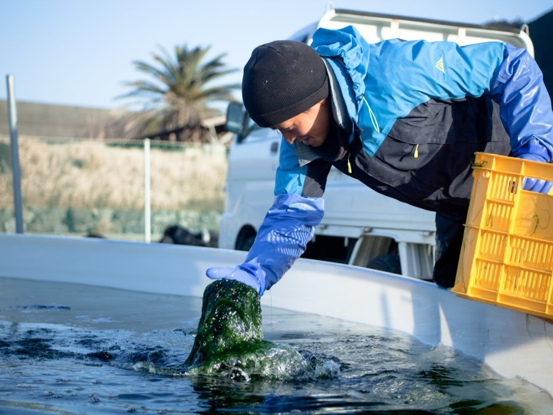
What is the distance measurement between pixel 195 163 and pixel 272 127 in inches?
485

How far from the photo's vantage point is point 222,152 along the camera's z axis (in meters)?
15.3

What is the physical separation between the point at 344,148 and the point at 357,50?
444 millimetres

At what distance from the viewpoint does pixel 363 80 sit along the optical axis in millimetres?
2887

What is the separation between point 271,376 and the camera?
2.83 meters

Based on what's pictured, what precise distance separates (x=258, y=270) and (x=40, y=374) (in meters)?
1.06

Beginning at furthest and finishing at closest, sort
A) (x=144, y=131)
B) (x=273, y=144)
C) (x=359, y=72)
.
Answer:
(x=144, y=131), (x=273, y=144), (x=359, y=72)

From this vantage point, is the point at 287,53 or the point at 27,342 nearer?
the point at 287,53

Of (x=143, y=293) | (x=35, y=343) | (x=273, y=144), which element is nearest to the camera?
(x=35, y=343)

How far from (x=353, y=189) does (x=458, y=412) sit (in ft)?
11.9

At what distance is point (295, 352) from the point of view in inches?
116

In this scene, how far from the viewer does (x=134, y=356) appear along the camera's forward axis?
3154 millimetres

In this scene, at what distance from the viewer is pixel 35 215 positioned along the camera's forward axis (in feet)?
43.7

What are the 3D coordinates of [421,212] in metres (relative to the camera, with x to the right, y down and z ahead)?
(1.12, 0.04, 5.03)

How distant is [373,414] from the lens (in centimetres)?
229

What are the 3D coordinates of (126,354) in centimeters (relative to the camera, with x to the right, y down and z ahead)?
(-74, 72, 323)

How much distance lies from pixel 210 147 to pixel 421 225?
34.8ft

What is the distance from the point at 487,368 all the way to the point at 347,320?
143cm

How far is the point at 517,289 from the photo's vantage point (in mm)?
2471

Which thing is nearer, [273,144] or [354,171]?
[354,171]

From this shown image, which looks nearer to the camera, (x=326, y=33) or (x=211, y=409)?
(x=211, y=409)

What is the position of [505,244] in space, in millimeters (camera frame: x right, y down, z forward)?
(871, 141, 2467)

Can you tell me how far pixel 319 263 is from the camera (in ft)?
15.6
